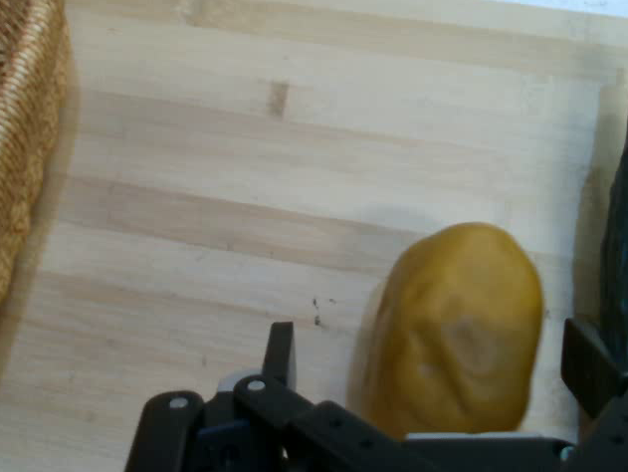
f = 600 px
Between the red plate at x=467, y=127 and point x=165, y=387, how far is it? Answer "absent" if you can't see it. absent
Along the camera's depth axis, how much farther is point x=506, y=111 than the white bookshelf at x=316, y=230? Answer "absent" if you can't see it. absent
